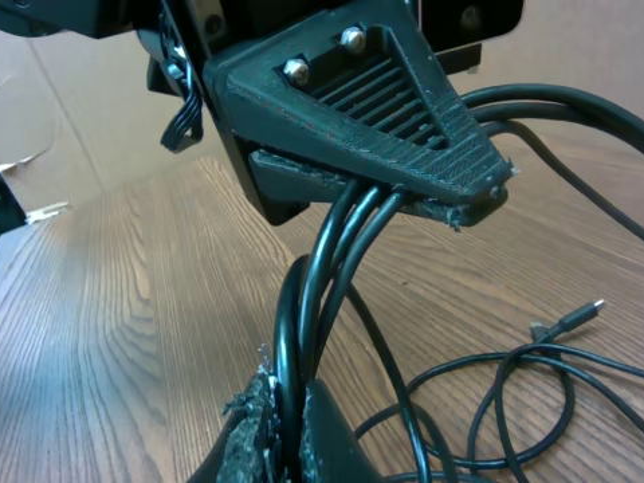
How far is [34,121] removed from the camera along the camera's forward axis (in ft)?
2.463

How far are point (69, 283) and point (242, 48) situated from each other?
21.02 inches

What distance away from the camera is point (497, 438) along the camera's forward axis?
259 mm

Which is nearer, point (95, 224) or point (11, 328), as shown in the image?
point (11, 328)

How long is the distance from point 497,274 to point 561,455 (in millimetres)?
163

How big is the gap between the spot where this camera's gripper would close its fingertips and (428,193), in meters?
0.058

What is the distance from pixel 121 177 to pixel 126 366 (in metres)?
0.571

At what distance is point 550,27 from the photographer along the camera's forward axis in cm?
52.8

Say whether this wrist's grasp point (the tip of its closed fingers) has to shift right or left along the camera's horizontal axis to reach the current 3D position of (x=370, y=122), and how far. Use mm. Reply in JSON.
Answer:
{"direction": "right", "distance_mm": 19}

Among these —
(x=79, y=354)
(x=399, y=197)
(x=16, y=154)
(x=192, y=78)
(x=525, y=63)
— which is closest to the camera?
(x=399, y=197)

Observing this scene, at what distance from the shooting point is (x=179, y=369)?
369mm

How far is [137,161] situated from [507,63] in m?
0.678

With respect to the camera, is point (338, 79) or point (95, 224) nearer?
point (338, 79)

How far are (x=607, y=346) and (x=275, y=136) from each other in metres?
0.280

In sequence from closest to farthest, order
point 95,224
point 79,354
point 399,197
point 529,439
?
point 399,197 < point 529,439 < point 79,354 < point 95,224

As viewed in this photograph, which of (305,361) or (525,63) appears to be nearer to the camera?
(305,361)

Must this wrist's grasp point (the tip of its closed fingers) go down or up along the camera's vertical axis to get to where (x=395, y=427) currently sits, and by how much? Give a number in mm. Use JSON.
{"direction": "down", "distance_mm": 84}

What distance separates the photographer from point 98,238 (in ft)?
2.173

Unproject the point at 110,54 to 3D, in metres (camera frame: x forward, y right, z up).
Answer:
(0.763, -0.384, 0.339)

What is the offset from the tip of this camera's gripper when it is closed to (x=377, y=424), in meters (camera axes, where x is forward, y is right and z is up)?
(0.189, 0.041, -0.084)

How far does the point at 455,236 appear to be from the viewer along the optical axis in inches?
17.30

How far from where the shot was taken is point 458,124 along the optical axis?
0.379ft

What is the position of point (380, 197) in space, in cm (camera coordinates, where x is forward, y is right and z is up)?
(11.7, 1.5, 1.2)

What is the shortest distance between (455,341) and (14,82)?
32.15 inches

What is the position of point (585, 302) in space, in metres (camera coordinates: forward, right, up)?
(0.331, 0.195, -0.045)

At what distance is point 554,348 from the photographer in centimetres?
29.5

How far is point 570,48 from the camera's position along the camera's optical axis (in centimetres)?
51.6
